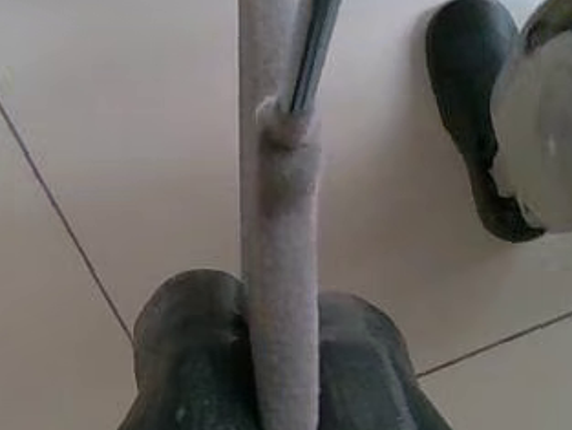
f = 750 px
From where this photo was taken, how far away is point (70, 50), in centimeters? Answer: Point (70, 50) appears at a camera distance of 63.2 centimeters.
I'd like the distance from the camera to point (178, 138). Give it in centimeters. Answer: Relative to the camera, point (178, 138) sits at a depth of 64.0 centimeters.
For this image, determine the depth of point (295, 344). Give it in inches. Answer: In camera coordinates, point (295, 344) has a depth of 2.7 inches.
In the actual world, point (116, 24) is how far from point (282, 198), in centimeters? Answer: The real-world distance between point (116, 24) and point (282, 198) is approximately 59.3 centimeters.
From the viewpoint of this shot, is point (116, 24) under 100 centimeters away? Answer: Yes
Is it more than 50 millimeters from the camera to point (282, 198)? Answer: Yes
